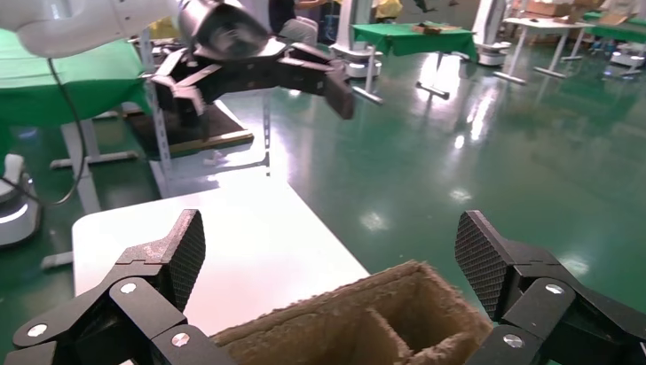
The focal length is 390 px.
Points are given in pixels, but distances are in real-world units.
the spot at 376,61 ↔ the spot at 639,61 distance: 4.47 m
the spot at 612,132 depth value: 3.78 m
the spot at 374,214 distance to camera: 2.38 m
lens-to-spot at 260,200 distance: 1.09 m
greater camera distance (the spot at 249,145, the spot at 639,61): the spot at 639,61
